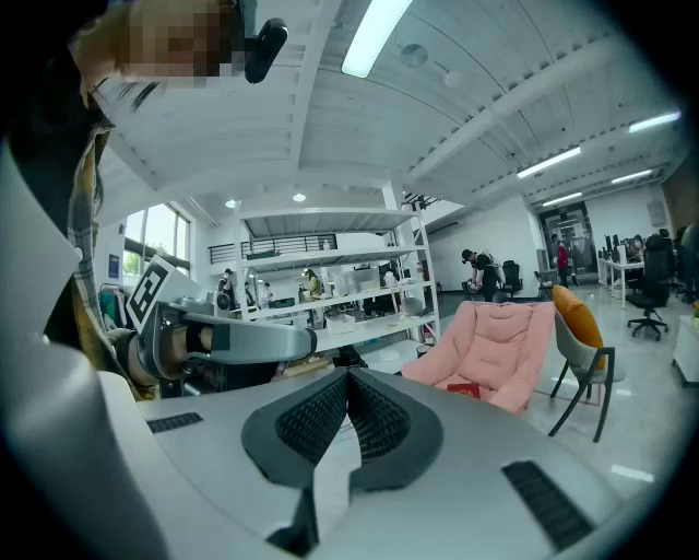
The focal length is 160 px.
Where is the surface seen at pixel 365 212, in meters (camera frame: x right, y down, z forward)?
(0.160, -0.723, 1.612)

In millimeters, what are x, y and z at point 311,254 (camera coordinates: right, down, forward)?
(-325, -249, 1388)

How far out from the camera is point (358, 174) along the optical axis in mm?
2172

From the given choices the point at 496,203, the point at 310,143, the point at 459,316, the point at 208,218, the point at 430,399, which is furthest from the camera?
the point at 208,218

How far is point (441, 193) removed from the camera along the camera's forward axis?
110.99 inches

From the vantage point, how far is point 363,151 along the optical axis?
6.316 feet

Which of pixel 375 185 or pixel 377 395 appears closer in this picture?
pixel 377 395

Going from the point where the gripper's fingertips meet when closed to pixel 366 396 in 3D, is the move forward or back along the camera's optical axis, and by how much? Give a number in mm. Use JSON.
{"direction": "back", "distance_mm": 20}

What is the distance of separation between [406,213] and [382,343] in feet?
5.59

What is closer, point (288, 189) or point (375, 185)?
point (375, 185)

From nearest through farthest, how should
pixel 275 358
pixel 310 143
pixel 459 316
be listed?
pixel 275 358, pixel 459 316, pixel 310 143

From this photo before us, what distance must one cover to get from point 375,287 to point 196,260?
5523 mm

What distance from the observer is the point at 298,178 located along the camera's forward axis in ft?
6.43

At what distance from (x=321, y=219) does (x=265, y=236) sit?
2.377 feet

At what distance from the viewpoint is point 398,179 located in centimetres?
233.4

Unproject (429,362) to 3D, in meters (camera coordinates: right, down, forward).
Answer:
(0.472, 0.467, 0.866)

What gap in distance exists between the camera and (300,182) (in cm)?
200.4

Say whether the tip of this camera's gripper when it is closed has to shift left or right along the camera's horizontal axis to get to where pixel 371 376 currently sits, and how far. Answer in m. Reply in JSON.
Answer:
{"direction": "right", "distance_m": 0.021}

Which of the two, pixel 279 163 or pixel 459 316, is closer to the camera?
pixel 459 316

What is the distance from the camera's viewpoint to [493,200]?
10.737 feet

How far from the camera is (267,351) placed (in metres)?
0.09

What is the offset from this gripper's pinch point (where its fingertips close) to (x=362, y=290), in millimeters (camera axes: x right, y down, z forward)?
(129, 17, 1508)

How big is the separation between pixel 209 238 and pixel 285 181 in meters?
4.79

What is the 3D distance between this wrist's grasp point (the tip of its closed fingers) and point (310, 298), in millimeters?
1478

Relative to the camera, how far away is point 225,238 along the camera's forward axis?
189.19 inches

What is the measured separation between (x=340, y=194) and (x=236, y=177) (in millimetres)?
2671

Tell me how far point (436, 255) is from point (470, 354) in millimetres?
5356
